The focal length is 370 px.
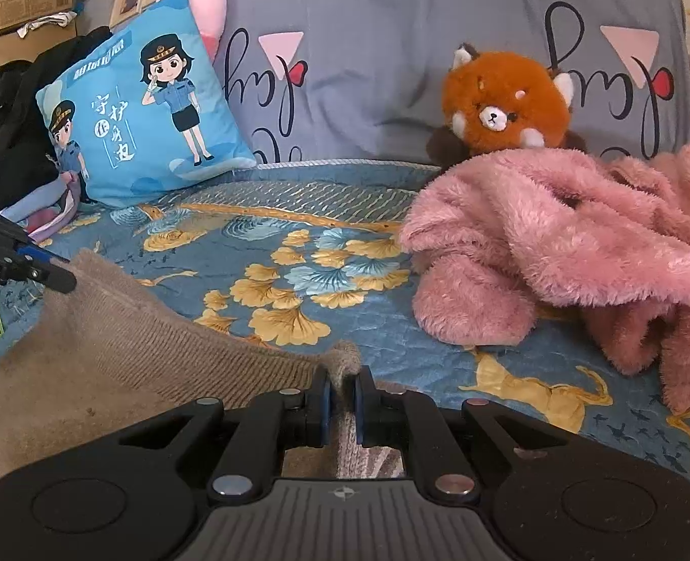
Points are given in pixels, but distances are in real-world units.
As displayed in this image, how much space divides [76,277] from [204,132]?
1.483ft

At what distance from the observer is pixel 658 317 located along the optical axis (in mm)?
191

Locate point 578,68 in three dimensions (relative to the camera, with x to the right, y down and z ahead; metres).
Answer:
(0.342, -0.313, 0.403)

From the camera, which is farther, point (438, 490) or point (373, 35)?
point (373, 35)

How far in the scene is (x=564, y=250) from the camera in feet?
0.657

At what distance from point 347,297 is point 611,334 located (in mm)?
217

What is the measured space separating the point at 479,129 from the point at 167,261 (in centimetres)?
37.8

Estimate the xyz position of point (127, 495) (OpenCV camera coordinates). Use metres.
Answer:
(-0.036, 0.035, 0.046)

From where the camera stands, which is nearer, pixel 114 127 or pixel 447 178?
pixel 447 178

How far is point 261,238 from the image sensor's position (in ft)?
1.391

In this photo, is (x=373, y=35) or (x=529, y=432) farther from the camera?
(x=373, y=35)

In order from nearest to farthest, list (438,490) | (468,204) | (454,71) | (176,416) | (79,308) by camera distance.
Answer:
(438,490) < (176,416) < (79,308) < (468,204) < (454,71)

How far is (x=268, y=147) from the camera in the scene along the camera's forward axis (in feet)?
2.183

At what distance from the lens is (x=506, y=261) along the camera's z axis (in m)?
0.255

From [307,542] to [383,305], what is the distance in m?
0.268

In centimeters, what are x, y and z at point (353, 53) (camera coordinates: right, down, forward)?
(1.4, -37.8, 53.9)

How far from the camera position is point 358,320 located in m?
0.294

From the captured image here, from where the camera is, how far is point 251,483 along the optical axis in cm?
5.5

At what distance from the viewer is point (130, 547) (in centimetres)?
3.5

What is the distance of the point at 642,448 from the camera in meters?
0.166

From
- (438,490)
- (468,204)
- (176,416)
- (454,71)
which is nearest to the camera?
(438,490)

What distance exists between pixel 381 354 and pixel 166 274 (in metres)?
0.249

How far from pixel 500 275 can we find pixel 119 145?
65.1 centimetres
